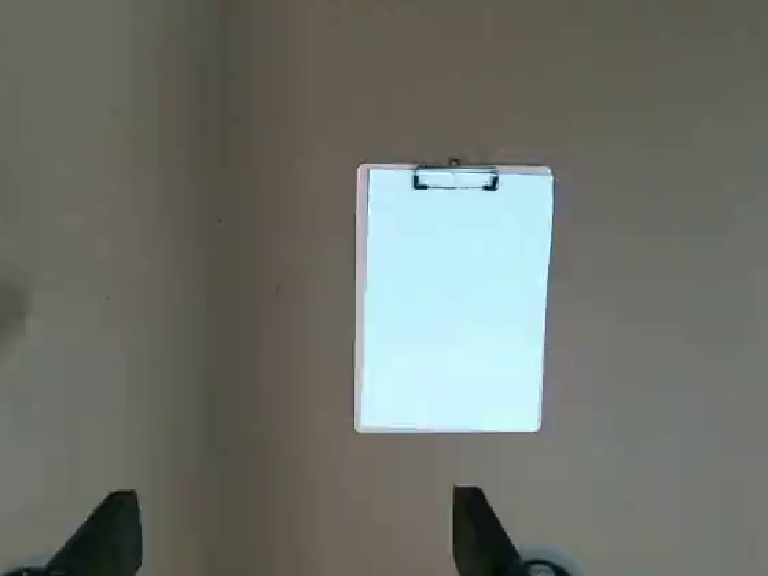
[request] Set the gripper width for the clipboard at (452,237): how wide is it?
[reply] About 22.0 cm
[request] How long is the clipboard at (452,237)?
[reply] About 31.3 cm
[request] What is the depth value of the clipboard at (452,237)?
[reply] About 60.6 cm
